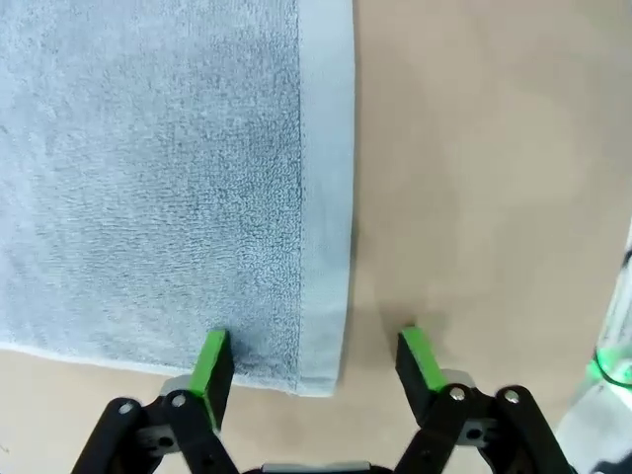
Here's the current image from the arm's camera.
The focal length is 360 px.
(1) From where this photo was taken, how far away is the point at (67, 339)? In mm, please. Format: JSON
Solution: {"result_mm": 158}
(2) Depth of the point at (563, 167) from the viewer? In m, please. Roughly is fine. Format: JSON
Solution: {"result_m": 0.12}
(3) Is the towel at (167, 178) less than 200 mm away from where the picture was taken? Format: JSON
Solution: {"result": true}
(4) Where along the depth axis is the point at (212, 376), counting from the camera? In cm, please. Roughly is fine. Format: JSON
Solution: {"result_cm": 11}
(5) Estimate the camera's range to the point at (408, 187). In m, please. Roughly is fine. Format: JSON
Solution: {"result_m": 0.12}
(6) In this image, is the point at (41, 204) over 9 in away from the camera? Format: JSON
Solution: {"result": false}
